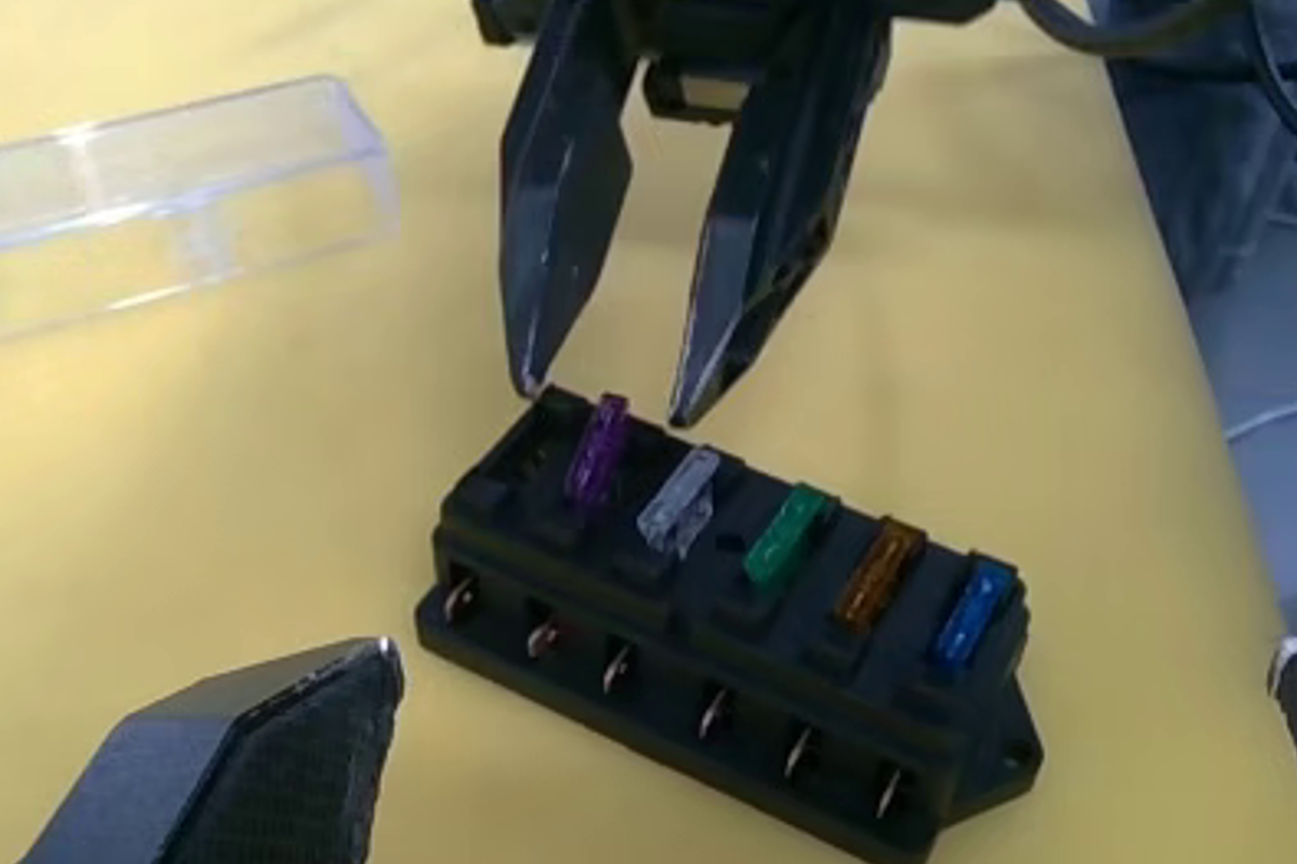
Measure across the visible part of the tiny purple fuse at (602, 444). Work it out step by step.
Real span ≈ 2.0 cm
Opposite edges: (577, 512), (620, 398)
Span in the image = √((620 − 577)² + (512 − 398)²) = 122 px
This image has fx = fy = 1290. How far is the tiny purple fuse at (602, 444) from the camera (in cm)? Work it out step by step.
Distance = focal length × real span / span in the image = 1290 × 2.0 / 122 = 21.1 cm
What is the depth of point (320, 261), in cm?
27.8
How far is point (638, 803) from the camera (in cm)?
21.5
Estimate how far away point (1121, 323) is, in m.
0.30
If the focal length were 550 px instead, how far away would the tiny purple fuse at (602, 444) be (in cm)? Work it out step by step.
Distance = focal length × real span / span in the image = 550 × 2.0 / 122 = 9.0 cm
